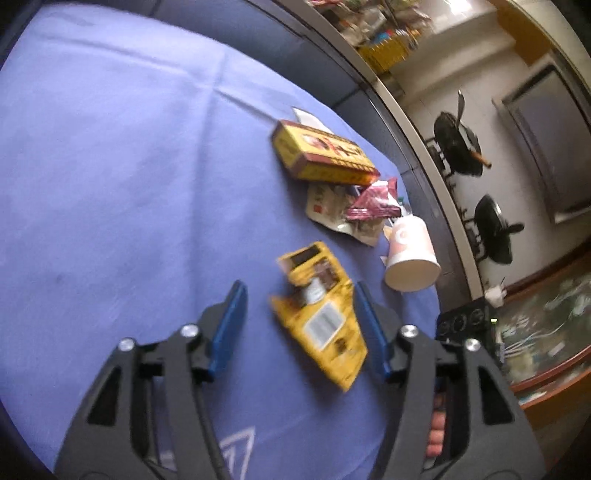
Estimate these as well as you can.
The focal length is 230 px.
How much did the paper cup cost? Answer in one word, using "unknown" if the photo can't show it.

Unknown

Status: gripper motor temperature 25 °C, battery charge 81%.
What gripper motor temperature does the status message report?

25 °C

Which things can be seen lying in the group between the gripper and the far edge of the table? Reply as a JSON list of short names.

["yellow and brown box", "pink foil wrapper", "pale wrapper", "paper cup", "yellow packet"]

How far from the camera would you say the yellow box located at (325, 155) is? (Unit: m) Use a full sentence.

The picture puts the yellow box located at (325, 155) at a depth of 0.187 metres.

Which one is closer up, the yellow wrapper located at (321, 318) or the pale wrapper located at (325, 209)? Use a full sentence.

For the yellow wrapper located at (321, 318) versus the pale wrapper located at (325, 209), closer to the camera is the yellow wrapper.

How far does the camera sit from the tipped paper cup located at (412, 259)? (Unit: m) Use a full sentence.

The camera's distance to the tipped paper cup located at (412, 259) comes out to 0.234 metres.

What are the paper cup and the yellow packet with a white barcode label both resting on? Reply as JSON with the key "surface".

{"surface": "blue cloth"}

